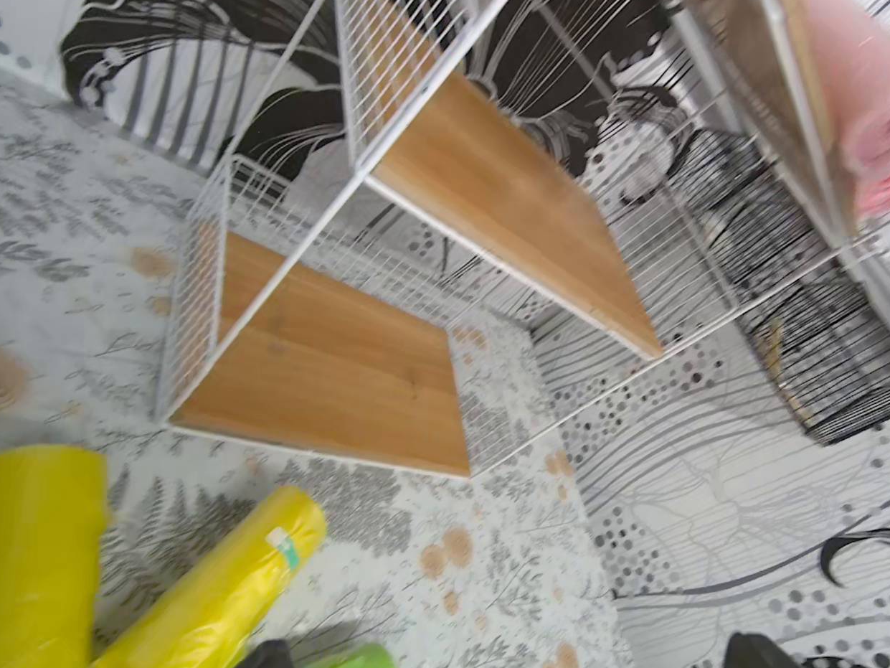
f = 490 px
Input: Keeping the gripper fixed, which way in the image must the yellow roll at column 211, row 603 be moved to line up with it: left or right?
Output: Right
Input: do the fingertips undershoot the yellow roll at column 211, row 603 when the gripper goes 300 mm forward? Reply YES or NO.
Output: NO
